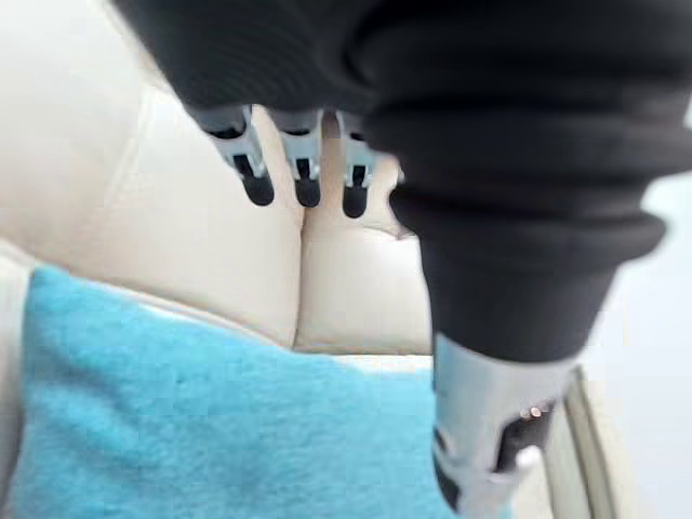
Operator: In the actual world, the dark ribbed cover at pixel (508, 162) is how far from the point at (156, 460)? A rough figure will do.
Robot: about 192 mm
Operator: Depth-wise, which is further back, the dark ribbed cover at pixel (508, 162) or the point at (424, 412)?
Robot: the point at (424, 412)
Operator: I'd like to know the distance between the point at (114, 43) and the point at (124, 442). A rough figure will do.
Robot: about 212 mm
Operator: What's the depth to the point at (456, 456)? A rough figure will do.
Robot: about 66 mm
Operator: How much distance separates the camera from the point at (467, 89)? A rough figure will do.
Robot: about 46 mm
